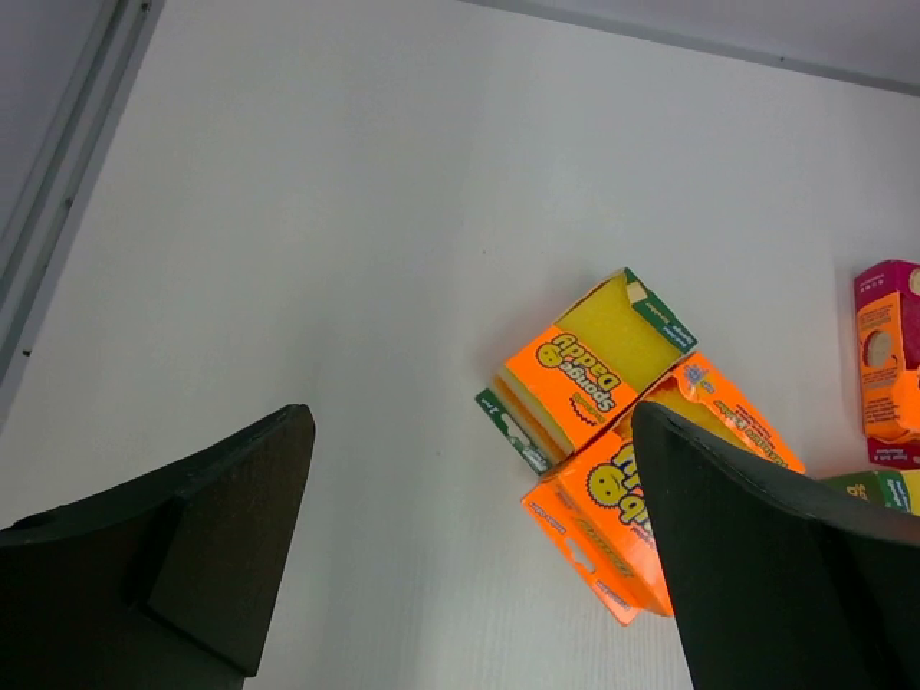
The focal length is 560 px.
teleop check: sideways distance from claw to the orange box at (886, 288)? The left/right displacement of the orange box at (886, 288) relative to the tool tip is 31.6 centimeters right.
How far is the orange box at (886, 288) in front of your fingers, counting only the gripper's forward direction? In the pointing direction, the distance still to close between the jaws and the orange box at (886, 288) is 22.8 centimeters.
